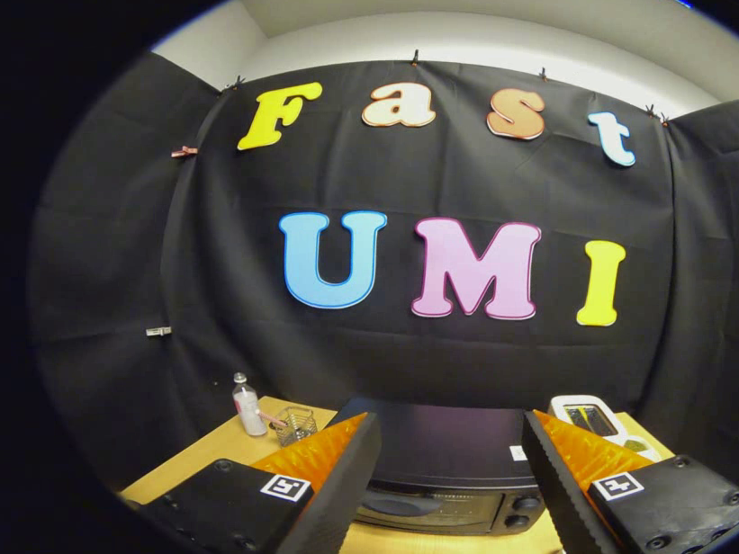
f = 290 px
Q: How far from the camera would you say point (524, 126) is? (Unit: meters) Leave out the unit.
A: 0.734
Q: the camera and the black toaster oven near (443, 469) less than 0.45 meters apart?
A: Yep.
